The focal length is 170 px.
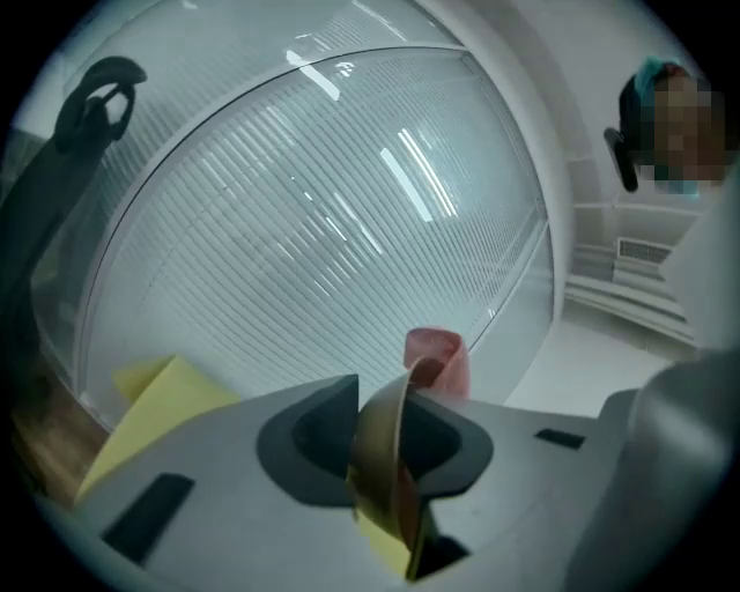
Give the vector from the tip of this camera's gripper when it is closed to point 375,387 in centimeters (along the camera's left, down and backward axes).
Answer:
(-0.8, 25.3, -42.4)

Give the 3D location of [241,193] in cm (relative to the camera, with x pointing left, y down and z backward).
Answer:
(27.0, -21.2, -28.5)

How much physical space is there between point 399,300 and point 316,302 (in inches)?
9.00

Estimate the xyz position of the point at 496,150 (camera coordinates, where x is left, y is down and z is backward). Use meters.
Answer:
(-0.548, -0.627, -0.527)

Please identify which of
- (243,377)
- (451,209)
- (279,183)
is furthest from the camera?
(451,209)

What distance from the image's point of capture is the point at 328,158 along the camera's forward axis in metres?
0.332

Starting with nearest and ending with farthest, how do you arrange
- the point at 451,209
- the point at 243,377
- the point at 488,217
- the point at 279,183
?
the point at 279,183
the point at 243,377
the point at 451,209
the point at 488,217

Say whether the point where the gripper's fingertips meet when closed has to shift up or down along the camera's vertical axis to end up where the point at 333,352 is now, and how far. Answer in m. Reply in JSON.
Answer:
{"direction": "down", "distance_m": 0.100}

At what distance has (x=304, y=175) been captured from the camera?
324 mm

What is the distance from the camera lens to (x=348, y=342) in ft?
1.510

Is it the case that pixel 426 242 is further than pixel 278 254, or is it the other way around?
pixel 426 242

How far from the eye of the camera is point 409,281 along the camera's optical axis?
1.608 feet

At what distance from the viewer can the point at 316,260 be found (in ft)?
1.250

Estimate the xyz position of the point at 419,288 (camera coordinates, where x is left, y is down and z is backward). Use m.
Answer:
(-0.145, -0.019, -0.509)

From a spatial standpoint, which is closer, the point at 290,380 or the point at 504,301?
the point at 290,380

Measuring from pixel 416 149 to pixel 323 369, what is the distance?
2.203 ft

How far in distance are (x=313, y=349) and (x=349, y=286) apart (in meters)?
0.189

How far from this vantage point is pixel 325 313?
1.373 ft

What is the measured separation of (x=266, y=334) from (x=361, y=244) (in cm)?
31.4

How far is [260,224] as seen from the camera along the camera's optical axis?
31.8 cm

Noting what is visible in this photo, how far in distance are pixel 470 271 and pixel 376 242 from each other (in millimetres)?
385

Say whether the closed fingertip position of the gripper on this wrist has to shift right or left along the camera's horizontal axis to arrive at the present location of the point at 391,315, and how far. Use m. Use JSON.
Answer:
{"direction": "right", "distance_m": 0.052}

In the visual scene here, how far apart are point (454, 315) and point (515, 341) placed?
0.642m

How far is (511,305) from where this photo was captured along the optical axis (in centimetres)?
74.1

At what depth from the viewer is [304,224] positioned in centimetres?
35.2

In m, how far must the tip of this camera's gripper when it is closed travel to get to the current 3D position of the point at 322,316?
0.331
